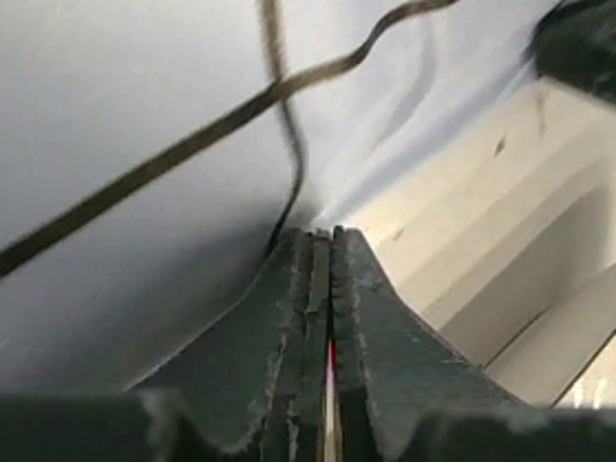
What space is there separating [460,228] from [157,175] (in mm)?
96

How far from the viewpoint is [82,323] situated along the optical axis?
0.395ft

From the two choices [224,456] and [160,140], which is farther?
[160,140]

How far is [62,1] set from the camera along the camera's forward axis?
9.6 centimetres

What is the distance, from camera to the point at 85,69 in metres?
0.102

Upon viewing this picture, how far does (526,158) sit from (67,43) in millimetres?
135

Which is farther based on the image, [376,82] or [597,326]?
[597,326]

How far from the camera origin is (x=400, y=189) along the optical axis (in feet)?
0.560

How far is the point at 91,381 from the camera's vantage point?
12.6 centimetres

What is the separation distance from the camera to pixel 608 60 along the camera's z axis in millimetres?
174

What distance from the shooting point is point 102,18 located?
0.331 feet

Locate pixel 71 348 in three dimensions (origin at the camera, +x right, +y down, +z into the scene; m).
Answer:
(-0.032, 0.016, 0.121)

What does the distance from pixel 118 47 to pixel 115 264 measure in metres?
0.032

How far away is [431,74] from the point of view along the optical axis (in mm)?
159

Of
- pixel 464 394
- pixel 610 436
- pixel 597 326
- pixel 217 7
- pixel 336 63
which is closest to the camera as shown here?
pixel 610 436

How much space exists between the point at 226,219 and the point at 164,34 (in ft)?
0.114

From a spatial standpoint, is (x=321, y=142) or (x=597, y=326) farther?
(x=597, y=326)

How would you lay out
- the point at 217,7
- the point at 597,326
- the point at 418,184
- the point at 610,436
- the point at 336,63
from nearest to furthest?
the point at 610,436, the point at 217,7, the point at 336,63, the point at 418,184, the point at 597,326

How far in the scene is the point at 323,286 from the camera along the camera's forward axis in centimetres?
11.7

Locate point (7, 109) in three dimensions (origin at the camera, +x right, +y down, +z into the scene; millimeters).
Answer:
(-34, -14, 97)

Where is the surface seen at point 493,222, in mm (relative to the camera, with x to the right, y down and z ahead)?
(45, -2, 209)
